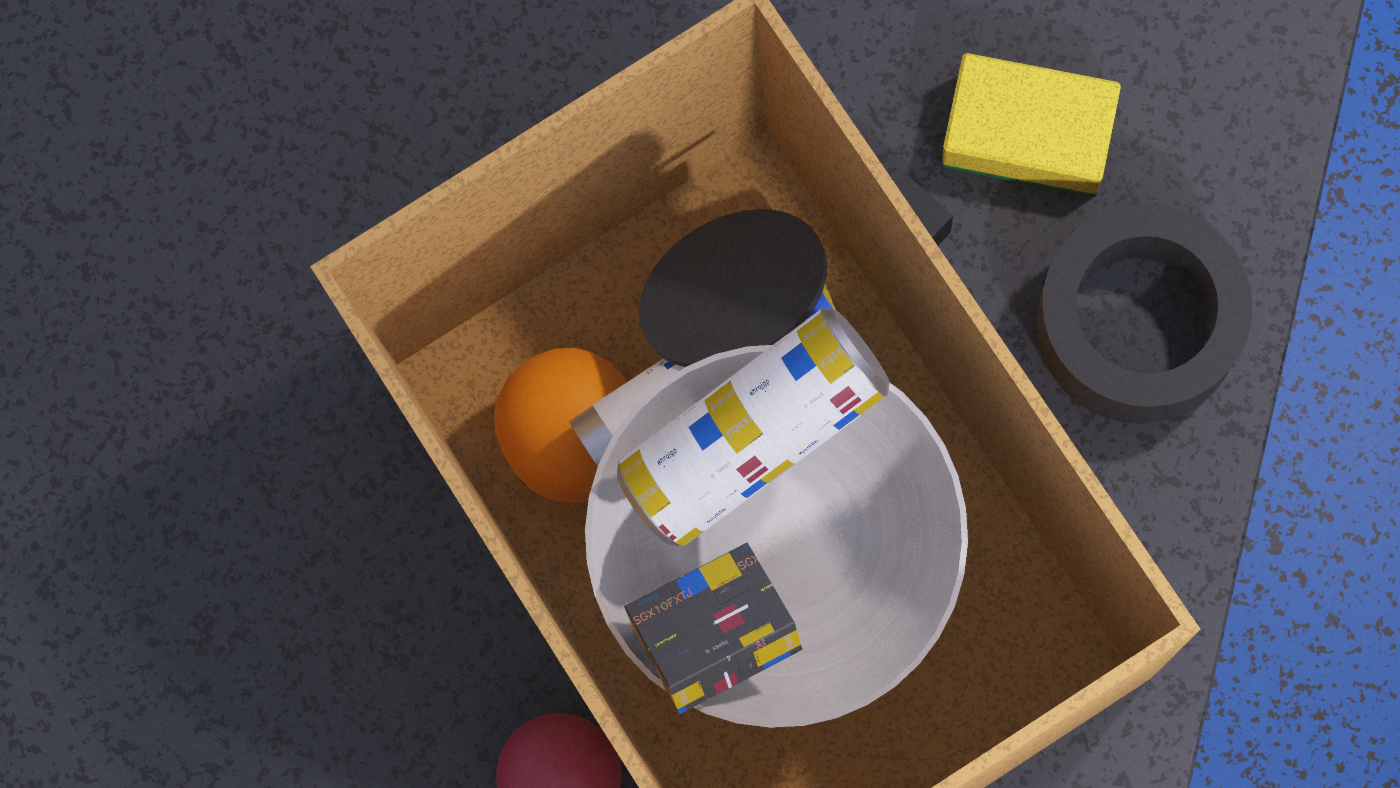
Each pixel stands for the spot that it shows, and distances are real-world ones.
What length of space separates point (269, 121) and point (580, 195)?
8.79 inches

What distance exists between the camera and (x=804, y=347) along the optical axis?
1.37 metres

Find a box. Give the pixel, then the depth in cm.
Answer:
[713, 627], 139.3 cm

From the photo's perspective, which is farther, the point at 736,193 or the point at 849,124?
the point at 736,193

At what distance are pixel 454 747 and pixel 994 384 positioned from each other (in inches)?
14.63

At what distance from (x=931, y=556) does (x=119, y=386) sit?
483 mm

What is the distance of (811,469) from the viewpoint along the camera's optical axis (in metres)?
1.47

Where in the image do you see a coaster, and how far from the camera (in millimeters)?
[733, 285], 1481 millimeters

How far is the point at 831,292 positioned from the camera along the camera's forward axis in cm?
159.5

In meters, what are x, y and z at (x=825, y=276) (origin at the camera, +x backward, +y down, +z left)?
(-1.463, -0.060, -0.064)

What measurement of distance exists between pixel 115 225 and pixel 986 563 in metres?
0.53

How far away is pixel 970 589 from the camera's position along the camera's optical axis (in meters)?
1.56

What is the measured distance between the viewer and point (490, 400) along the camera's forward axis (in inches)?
62.69

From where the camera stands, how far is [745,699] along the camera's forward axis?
4.708 feet

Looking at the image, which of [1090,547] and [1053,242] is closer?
[1090,547]

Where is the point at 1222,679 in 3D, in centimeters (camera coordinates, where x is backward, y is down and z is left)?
(-237.5, 23.8, -43.5)

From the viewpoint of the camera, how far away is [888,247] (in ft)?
4.81

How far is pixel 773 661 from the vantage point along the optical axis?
1.41m
